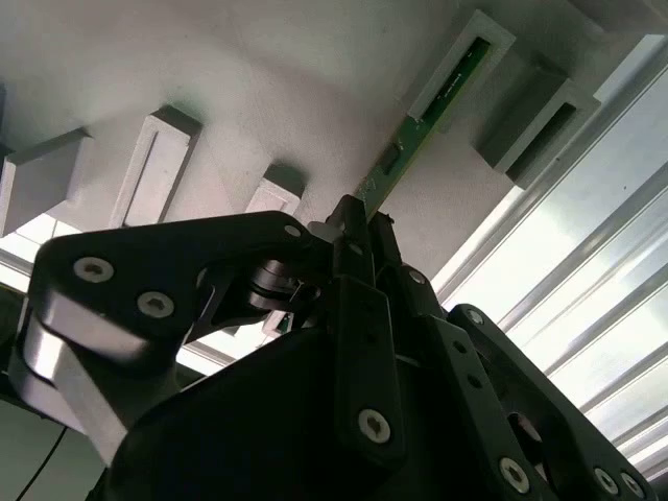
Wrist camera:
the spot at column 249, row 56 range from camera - 14.9 cm
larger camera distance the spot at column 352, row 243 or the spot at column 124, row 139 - the spot at column 124, row 139
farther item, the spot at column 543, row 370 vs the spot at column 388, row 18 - the spot at column 543, row 370
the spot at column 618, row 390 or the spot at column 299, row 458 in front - the spot at column 299, row 458
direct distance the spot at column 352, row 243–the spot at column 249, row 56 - 8.1 cm
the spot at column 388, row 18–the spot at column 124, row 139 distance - 11.3 cm
